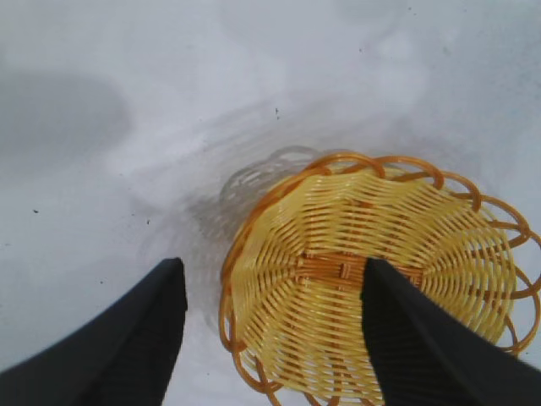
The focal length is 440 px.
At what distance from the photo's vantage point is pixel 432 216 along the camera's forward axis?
0.685 feet

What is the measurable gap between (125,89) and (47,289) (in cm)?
9.6

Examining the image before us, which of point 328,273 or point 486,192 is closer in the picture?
point 328,273

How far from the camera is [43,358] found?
0.074 m

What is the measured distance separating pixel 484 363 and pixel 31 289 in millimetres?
188

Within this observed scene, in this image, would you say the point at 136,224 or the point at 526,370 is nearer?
the point at 526,370

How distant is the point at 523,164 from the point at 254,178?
14.7cm

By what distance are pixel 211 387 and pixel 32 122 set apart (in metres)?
0.154

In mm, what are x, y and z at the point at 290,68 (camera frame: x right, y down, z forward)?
(7, -64, 225)

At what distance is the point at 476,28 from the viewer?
0.233 meters

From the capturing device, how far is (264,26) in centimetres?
21.9

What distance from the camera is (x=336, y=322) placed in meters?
0.205

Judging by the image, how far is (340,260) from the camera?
0.668 feet

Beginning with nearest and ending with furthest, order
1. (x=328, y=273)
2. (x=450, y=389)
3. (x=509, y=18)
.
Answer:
1. (x=450, y=389)
2. (x=328, y=273)
3. (x=509, y=18)

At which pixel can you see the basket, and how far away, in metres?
(330, 313), 0.205 metres

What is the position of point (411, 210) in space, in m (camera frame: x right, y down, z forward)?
(0.064, 0.009, 0.205)

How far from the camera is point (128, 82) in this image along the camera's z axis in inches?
7.86

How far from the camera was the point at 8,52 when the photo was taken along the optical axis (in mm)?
183
